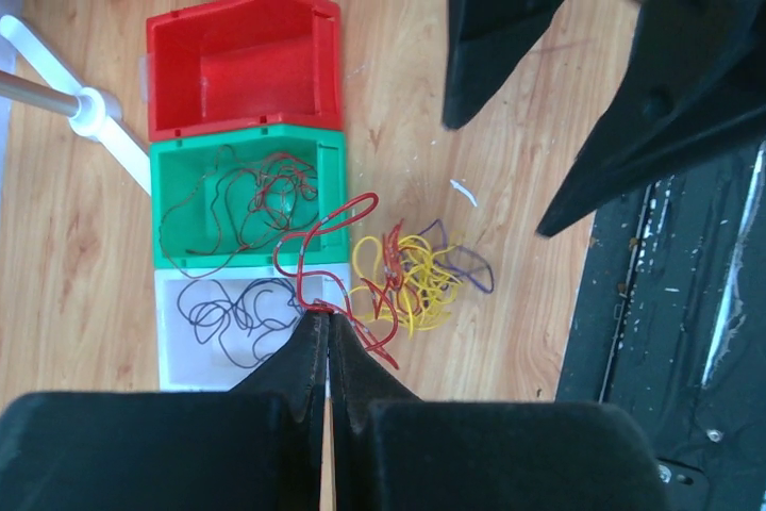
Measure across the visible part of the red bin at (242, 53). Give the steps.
Actual span ≈ 18.3 cm
Edge pixels: (148, 71), (339, 67)
Span in the image = √((339 - 148)² + (71 - 67)²) = 191 px
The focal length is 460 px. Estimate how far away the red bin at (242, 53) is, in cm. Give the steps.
Distance = focal length × actual span / span in the image = 460 × 18.3 / 191 = 44.1 cm
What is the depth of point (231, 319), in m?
0.47
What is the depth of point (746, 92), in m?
0.13
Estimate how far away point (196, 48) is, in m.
0.48
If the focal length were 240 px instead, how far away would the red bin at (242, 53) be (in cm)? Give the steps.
Distance = focal length × actual span / span in the image = 240 × 18.3 / 191 = 23.0 cm
